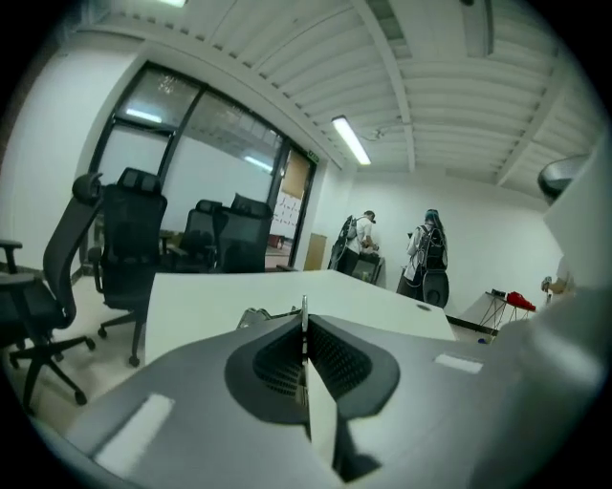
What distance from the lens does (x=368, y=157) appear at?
2163 millimetres

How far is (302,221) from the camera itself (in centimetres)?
317.1

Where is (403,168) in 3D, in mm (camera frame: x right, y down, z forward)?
(2109, -1653, 2561)

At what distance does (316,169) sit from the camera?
307.9cm

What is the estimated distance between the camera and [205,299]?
0.904 feet

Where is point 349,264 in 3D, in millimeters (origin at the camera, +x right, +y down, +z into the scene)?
(744, 329, 2370)

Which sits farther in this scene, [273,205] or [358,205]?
[358,205]

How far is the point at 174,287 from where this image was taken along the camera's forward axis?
269mm

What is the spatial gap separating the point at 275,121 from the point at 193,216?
2010 mm

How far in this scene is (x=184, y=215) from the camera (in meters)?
1.52

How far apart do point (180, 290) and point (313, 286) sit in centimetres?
42.0

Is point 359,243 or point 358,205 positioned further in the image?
point 358,205

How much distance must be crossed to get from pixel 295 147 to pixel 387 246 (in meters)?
2.74

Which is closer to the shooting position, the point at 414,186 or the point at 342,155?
the point at 414,186

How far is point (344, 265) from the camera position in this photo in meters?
2.38

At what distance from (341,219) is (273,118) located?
2479mm

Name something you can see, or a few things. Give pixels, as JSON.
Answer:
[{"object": "metal strip", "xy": [303, 308]}]

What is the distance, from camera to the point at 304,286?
51.3 centimetres
